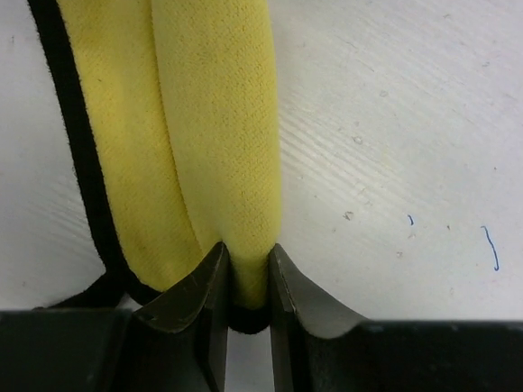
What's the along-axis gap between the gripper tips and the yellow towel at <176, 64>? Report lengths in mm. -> 41 mm
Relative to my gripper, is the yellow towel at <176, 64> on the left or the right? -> left
